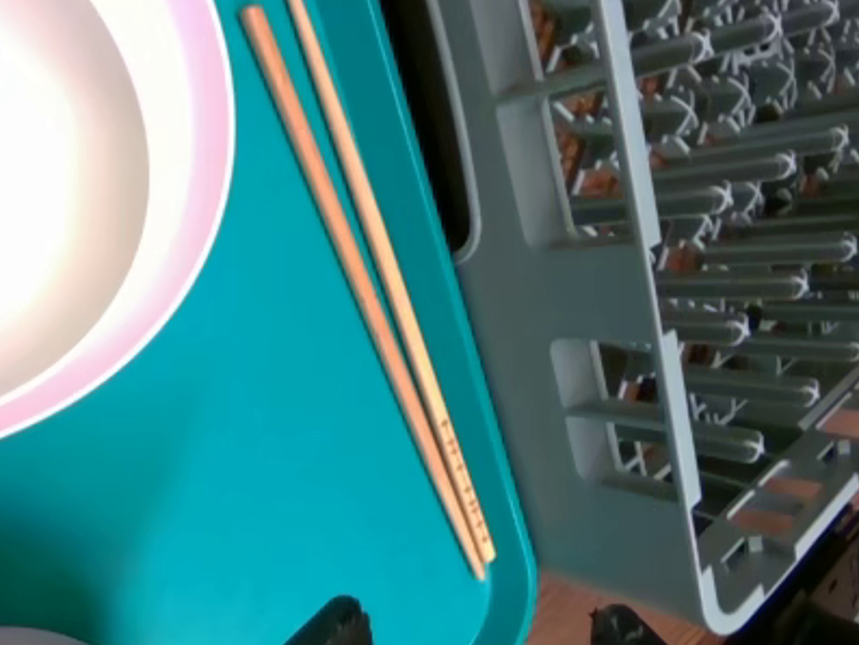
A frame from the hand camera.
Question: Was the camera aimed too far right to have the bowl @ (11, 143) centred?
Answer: yes

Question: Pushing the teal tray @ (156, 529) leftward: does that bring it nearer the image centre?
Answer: no

